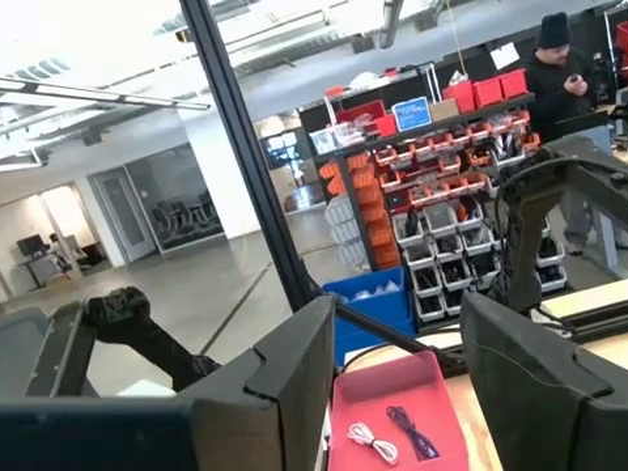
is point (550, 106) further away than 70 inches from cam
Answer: yes
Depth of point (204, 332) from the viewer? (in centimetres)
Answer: Approximately 372.6 centimetres.
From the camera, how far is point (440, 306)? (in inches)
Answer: About 93.2 inches.
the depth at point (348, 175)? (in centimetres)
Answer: It's roughly 275.9 centimetres from the lens.
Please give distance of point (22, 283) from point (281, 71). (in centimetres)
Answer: Straight line: 410.4 centimetres.
